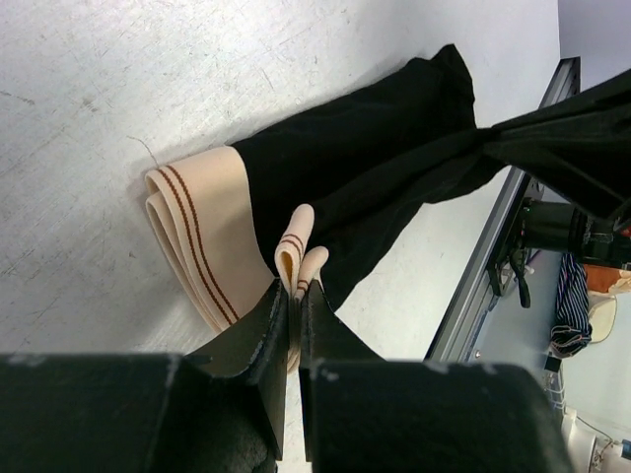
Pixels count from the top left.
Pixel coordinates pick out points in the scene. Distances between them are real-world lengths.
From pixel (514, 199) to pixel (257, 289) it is 0.406 metres.
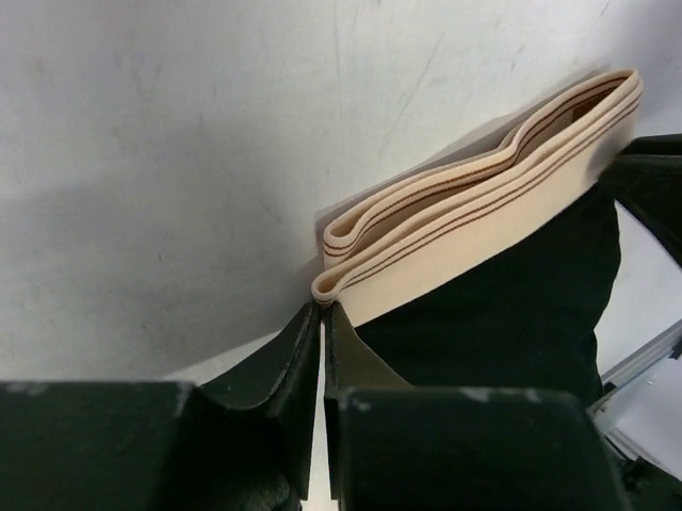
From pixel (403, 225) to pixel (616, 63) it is 0.116 metres.
